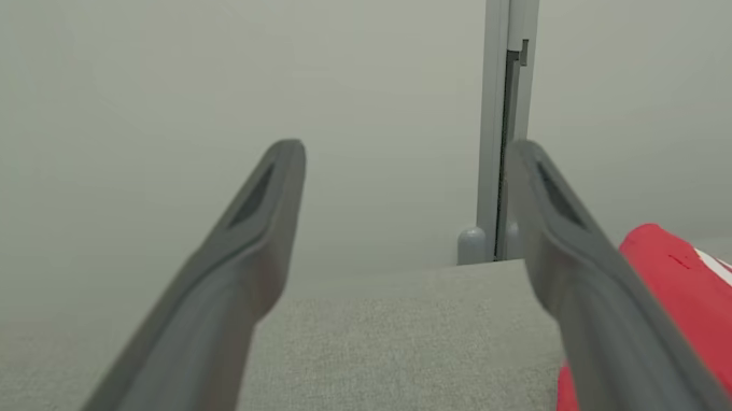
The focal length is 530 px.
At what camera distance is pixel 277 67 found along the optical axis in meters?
0.61

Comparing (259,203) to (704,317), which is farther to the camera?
(704,317)

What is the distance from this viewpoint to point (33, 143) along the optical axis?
63.5 cm

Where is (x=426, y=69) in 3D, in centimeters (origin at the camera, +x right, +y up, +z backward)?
(7.5, 16.6, -62.7)

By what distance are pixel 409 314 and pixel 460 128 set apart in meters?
0.34

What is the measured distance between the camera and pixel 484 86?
644mm

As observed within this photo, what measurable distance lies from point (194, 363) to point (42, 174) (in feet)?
2.25

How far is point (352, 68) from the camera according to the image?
620 mm

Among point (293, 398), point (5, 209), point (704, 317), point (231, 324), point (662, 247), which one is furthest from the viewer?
point (5, 209)

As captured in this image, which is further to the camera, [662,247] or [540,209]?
[662,247]

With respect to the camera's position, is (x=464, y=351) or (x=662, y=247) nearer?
(x=662, y=247)

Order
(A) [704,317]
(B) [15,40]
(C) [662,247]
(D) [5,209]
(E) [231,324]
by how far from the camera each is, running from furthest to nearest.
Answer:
(D) [5,209]
(B) [15,40]
(C) [662,247]
(A) [704,317]
(E) [231,324]

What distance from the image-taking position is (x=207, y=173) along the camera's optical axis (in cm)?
66.7

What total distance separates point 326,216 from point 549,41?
14.36 inches

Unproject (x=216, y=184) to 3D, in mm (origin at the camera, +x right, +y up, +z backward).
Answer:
(-181, 27, -674)

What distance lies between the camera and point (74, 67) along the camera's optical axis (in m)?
0.60

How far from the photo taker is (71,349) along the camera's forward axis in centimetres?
38.6

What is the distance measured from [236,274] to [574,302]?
48mm

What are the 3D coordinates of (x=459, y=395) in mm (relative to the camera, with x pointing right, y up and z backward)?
(54, -107, -315)

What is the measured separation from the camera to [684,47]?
0.64 meters

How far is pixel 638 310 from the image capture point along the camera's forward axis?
2.61 inches

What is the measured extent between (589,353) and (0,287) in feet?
2.66
